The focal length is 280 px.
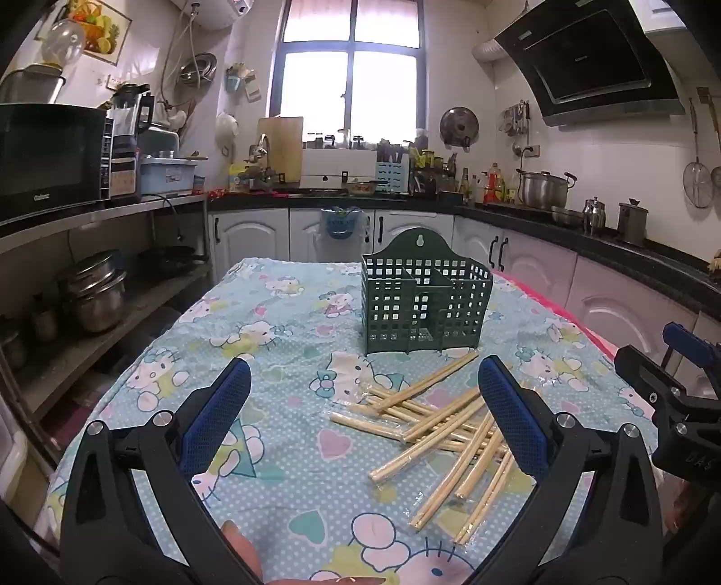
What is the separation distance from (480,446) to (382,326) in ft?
0.65

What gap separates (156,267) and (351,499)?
49.06 inches

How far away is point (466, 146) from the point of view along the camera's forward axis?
1.69m

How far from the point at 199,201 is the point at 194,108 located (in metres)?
0.71

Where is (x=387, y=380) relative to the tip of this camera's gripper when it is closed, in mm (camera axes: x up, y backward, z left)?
(-75, -180, -32)

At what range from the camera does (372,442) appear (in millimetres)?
224

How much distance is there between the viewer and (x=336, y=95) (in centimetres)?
164.5

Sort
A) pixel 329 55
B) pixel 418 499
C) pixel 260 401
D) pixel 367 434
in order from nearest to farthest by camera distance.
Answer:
pixel 418 499 → pixel 367 434 → pixel 260 401 → pixel 329 55

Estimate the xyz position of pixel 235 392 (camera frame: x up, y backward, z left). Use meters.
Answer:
(-0.039, -0.090, 0.046)

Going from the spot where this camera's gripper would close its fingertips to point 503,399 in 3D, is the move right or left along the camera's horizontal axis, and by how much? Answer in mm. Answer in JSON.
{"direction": "right", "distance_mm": 51}

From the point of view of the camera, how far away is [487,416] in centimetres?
23.1

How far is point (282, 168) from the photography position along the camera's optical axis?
64.37 inches

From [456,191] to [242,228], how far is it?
130.3 centimetres

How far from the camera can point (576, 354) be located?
1.113 ft

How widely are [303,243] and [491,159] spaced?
1474 mm

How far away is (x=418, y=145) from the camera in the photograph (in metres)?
1.71

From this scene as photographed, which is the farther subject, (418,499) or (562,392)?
(562,392)

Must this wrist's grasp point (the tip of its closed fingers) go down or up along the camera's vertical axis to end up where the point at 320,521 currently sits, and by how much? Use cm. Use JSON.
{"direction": "down", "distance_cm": 13.3}

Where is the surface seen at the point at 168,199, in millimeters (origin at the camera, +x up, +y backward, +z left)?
(335, -842, 733)

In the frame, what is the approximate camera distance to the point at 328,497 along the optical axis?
0.542 feet

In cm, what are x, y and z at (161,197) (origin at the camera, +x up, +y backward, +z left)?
(32.7, -78.9, 72.8)

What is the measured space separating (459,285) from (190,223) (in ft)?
4.38

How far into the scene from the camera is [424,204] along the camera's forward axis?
4.240 feet

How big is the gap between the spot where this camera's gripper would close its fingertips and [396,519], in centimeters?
13.7

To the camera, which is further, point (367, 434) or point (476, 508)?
point (367, 434)

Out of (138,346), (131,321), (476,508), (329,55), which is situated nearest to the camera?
(476,508)

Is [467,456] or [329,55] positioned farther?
[329,55]
